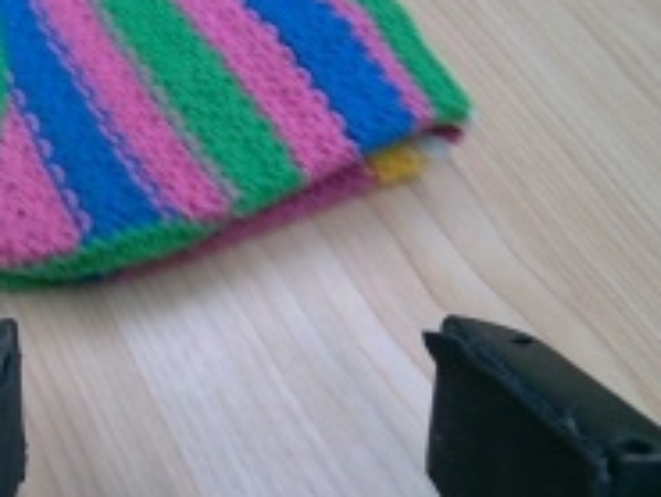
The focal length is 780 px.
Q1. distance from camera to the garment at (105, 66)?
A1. The camera is 16.7 cm from the garment at (105, 66).

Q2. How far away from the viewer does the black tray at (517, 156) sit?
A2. I can't tell, because I don't see any black tray.

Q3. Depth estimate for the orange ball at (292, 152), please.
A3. I can't see the orange ball here.

